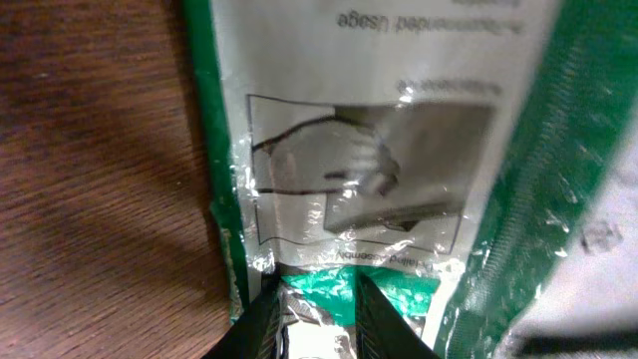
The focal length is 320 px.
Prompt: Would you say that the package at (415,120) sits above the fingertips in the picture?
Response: Yes.

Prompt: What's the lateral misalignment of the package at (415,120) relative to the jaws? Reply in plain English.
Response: Roughly 2.5 cm right.

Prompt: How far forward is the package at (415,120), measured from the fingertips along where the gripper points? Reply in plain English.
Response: 0.9 cm.

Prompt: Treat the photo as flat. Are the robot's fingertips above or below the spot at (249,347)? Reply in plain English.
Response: The robot's fingertips appear above the spot at (249,347) in the photo.

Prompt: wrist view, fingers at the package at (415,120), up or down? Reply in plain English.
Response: Should be up.

